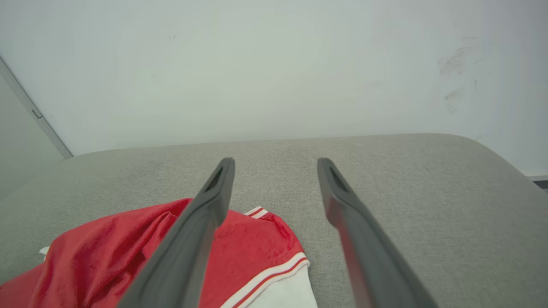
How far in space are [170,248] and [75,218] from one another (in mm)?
428

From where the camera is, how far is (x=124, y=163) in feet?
1.628

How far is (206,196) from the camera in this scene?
80mm

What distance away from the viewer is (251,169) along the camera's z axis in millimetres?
396

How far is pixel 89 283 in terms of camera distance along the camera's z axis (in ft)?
0.671

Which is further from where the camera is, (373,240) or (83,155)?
(83,155)

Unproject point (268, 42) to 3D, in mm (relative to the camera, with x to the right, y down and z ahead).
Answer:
(-13, -285, 546)

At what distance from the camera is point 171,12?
1.754ft

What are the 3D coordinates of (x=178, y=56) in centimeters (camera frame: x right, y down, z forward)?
(-27.0, -26.9, 59.0)

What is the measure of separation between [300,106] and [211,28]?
0.316 metres

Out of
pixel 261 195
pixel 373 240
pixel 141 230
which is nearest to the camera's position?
pixel 373 240

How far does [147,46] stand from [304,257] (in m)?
0.674

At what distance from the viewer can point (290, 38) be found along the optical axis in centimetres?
53.5

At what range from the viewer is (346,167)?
0.367m

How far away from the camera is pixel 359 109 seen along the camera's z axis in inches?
23.92

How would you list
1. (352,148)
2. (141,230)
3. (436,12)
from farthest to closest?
1. (436,12)
2. (352,148)
3. (141,230)

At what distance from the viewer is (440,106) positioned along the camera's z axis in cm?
57.5

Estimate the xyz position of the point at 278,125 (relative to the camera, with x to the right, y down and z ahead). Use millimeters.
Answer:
(14, -79, 663)

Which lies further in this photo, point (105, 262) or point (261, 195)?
point (261, 195)

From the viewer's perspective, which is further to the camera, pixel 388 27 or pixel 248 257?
pixel 388 27

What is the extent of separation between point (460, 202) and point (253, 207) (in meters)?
0.293

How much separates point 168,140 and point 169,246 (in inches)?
30.20

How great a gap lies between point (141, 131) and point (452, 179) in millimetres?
870
